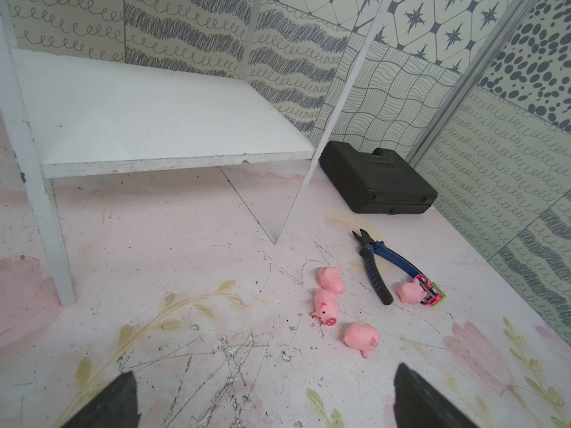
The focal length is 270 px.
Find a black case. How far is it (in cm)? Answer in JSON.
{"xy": [379, 185], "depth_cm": 57.1}
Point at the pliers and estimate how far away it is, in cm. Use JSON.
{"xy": [374, 247], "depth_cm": 50.5}
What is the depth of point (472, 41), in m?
0.662
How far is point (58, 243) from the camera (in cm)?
22.9
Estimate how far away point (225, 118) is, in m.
0.325
